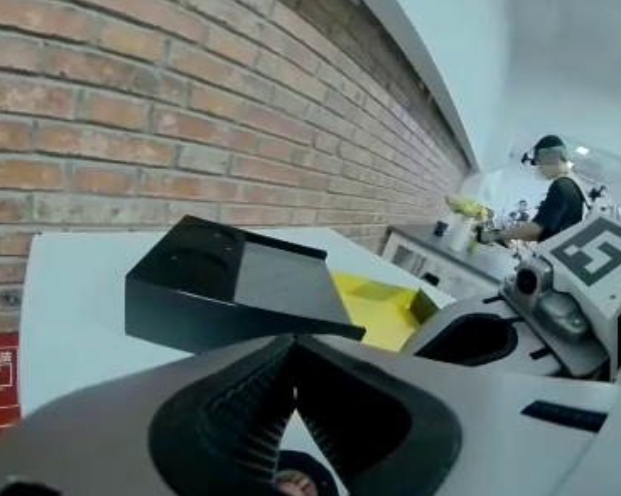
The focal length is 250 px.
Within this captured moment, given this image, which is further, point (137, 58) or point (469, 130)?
point (469, 130)

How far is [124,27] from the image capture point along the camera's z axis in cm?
24.0

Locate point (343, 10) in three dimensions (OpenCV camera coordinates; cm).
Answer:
(10.0, -61.6, 50.1)

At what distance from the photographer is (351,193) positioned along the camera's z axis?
92.0cm

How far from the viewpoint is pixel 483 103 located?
1447 mm

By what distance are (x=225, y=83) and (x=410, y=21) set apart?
541mm

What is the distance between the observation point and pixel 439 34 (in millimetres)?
645

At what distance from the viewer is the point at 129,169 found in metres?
0.363

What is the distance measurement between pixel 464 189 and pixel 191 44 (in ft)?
9.770

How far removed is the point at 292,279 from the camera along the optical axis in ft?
1.152

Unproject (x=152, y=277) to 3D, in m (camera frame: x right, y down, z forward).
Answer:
(-0.151, 0.032, 0.221)

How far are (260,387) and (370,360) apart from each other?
0.122ft

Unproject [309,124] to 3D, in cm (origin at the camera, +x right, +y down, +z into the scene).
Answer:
(0.1, -32.4, 61.6)

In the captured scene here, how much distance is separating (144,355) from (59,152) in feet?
1.086

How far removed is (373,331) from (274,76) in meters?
0.544

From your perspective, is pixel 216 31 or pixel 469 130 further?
pixel 469 130

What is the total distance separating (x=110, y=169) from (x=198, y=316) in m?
0.313

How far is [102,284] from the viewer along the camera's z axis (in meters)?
0.277

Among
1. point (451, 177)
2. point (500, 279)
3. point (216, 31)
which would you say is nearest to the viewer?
point (216, 31)

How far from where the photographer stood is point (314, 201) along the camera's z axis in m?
0.784

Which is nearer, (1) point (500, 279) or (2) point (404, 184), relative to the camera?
(1) point (500, 279)

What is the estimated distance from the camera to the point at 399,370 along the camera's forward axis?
73mm

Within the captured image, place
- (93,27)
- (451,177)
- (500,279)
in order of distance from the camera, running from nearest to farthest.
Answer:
(93,27) → (500,279) → (451,177)
